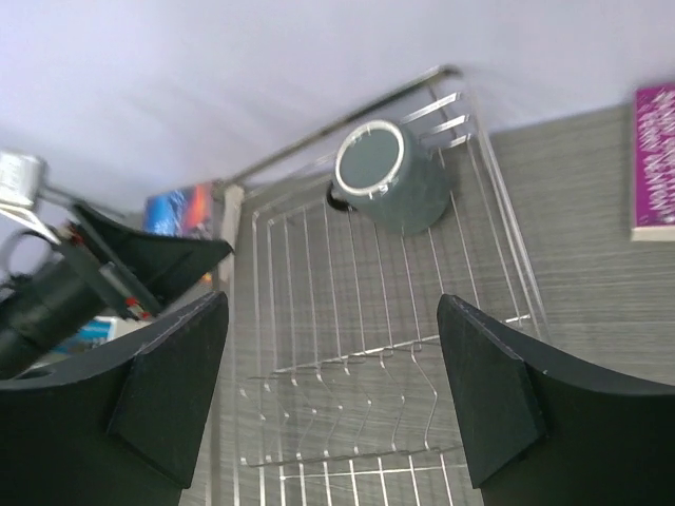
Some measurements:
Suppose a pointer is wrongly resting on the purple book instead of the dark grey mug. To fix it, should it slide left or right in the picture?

left

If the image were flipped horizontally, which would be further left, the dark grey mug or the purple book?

the purple book

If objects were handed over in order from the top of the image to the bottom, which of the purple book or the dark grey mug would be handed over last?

the dark grey mug

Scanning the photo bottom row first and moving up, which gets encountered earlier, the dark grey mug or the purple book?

the dark grey mug

